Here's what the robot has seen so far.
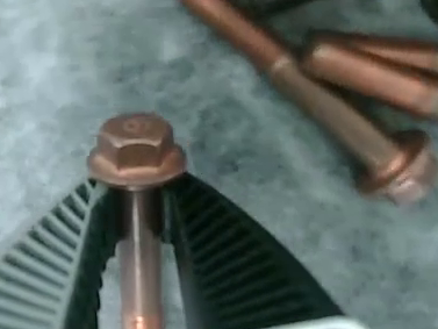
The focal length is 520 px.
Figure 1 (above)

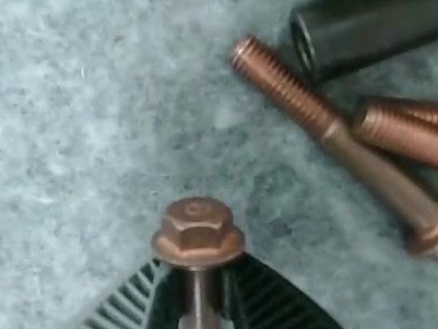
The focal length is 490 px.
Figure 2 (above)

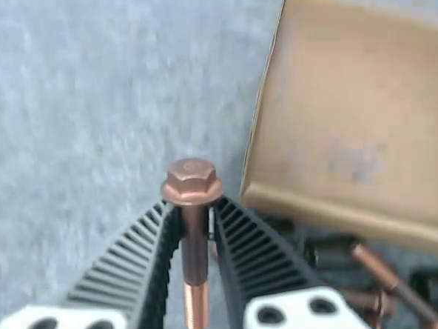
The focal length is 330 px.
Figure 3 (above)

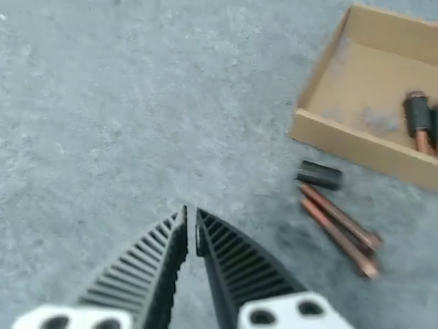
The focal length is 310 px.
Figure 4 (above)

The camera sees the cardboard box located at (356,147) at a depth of 236 mm.
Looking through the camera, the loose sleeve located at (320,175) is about 240 mm away.
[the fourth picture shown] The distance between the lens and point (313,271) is 222 mm.
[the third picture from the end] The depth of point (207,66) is 134 mm.
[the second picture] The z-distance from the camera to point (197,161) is 136 mm.
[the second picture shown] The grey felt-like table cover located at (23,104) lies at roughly 137 mm from the camera.
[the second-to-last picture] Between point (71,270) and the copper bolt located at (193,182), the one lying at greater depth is point (71,270).
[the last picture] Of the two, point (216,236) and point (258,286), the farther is point (216,236).
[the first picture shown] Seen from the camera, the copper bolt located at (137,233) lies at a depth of 123 mm.
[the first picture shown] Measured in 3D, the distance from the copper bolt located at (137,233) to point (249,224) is 29 mm.
